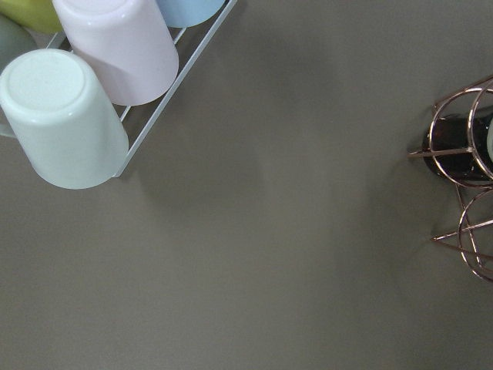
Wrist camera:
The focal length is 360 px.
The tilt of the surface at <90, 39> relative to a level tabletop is 59 degrees.
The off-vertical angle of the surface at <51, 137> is 30 degrees.
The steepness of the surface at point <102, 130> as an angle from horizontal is 83 degrees.
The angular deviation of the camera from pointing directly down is 1 degree.
